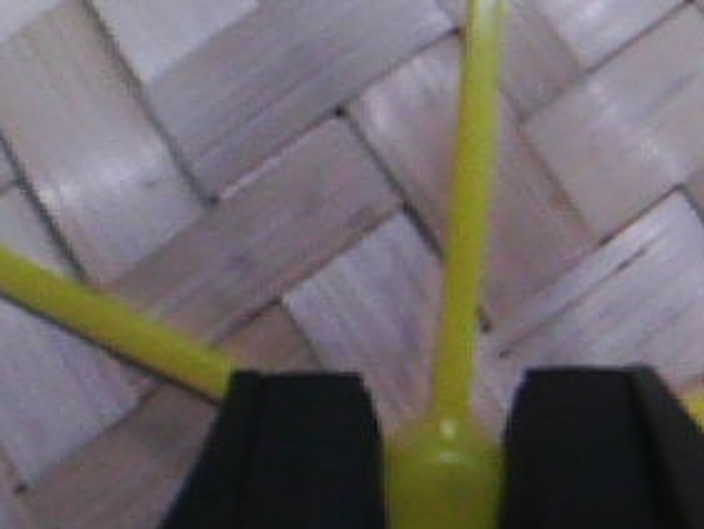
Input: camera-to-pixel (93, 138) minus camera-to-pixel (528, 520)?
A. 0.048 meters
B. 0.087 meters
Output: A. 0.048 meters
Input: What's the camera depth reading for pixel (652, 320)?
A. 0.646 meters
B. 0.306 meters
C. 0.145 meters
Output: C. 0.145 meters
Input: Determine whether pixel (435, 273) or pixel (343, 407) is closer to the camera.
A. pixel (435, 273)
B. pixel (343, 407)
Output: B. pixel (343, 407)
Input: Give me the range from the camera to pixel (178, 258).
A. 0.269 meters
B. 0.495 meters
C. 0.146 meters
Output: C. 0.146 meters
Input: Depth to pixel (76, 507), please.
A. 0.255 meters
B. 0.142 meters
Output: B. 0.142 meters
Input: How far are pixel (343, 407) and pixel (76, 507) from each other?
A. 0.047 meters
B. 0.078 meters
Output: A. 0.047 meters
Input: For the log: distance between pixel (178, 258) and pixel (93, 138)?
A. 0.075 meters
B. 0.018 meters
C. 0.037 meters
Output: B. 0.018 meters
